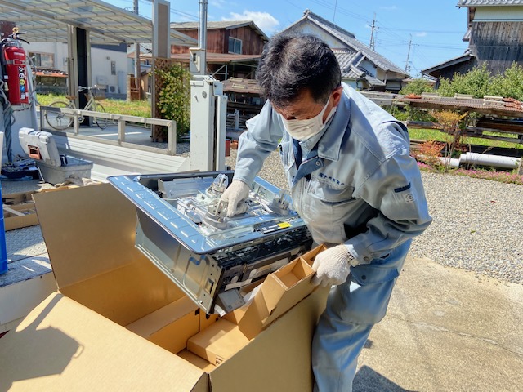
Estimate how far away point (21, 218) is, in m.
2.529
